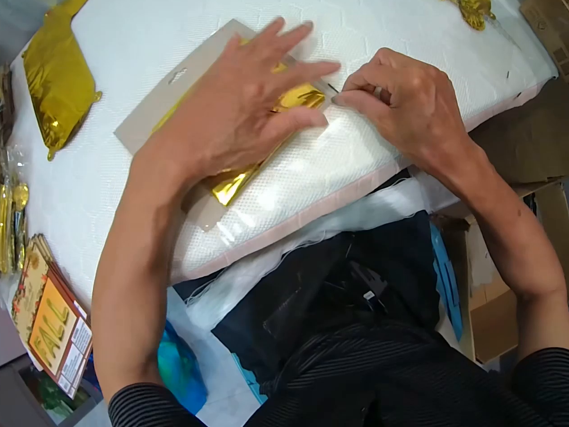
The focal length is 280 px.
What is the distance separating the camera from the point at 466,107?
25.4cm

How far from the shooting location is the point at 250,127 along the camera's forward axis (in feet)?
0.67

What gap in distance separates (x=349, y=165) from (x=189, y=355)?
936 mm

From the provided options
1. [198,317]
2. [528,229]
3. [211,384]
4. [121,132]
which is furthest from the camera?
[211,384]

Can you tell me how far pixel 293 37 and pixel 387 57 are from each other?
0.292 feet

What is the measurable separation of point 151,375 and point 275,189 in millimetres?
239

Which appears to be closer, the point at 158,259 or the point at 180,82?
the point at 158,259

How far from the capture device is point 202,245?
0.880ft

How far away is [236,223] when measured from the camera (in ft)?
0.88

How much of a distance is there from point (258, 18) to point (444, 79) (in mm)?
218

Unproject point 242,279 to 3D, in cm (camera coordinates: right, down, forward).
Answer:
(-7.3, 11.2, 46.3)

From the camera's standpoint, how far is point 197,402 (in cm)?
82.1

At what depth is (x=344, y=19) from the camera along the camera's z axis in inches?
10.37

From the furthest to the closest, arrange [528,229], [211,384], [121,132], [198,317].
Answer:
[211,384] > [198,317] > [121,132] > [528,229]

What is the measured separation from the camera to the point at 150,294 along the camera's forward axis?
21.7 centimetres

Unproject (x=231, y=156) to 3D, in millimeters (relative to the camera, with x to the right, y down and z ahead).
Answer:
(-41, -44, 207)

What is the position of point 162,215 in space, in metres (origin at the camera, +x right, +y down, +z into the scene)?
(-0.096, 0.000, 0.204)

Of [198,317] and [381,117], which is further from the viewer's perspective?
[198,317]

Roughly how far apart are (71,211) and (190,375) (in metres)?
0.83

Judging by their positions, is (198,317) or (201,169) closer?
(201,169)

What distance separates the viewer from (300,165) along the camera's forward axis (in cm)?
26.4

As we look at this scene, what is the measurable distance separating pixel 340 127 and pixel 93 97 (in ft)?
1.03

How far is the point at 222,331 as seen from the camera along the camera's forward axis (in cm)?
47.3
